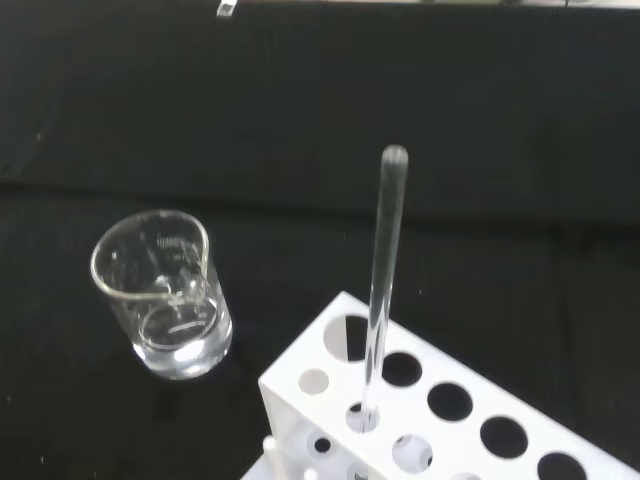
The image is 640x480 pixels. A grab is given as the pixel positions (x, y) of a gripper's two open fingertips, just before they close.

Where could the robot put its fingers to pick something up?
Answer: [[87, 311], [230, 254]]

